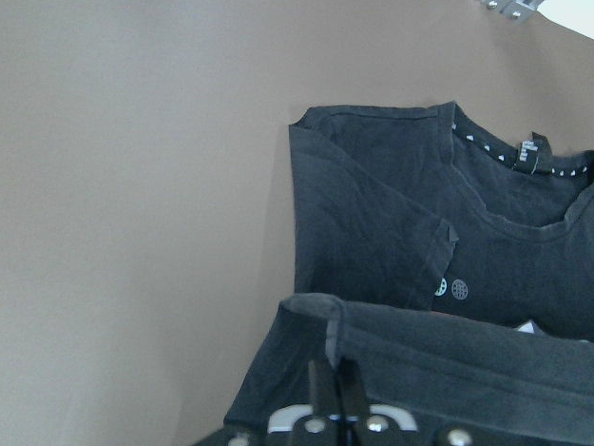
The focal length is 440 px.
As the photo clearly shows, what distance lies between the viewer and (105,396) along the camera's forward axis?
28.2cm

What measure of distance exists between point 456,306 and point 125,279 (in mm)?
261

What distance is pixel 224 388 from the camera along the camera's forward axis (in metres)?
0.306

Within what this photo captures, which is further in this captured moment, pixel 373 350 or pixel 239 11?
pixel 239 11

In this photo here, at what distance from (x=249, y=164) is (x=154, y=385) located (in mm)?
186

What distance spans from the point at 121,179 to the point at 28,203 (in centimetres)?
6.4

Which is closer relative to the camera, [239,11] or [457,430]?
[457,430]

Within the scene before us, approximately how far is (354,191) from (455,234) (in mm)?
97

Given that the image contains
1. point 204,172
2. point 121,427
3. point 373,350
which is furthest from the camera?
point 204,172

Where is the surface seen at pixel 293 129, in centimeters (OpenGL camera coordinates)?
(-0.3, 8.2, -38.9)

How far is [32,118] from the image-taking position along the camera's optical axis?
0.328 m

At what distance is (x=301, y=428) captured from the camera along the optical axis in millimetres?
110

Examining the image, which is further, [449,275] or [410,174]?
[410,174]

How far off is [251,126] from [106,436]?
10.10 inches

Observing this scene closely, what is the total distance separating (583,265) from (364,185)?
0.753ft

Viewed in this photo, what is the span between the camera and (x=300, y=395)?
0.846 ft

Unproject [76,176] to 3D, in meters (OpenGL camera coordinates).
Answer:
(-0.162, 0.034, -0.325)

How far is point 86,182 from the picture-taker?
327 mm

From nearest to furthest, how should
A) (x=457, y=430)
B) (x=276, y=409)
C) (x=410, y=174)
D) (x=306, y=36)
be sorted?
(x=457, y=430)
(x=276, y=409)
(x=410, y=174)
(x=306, y=36)

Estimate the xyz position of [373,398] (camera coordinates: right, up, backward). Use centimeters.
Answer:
(3.1, -7.2, -17.9)

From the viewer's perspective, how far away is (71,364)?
283 mm

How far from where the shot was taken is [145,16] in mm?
380

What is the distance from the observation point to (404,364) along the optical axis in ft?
0.595
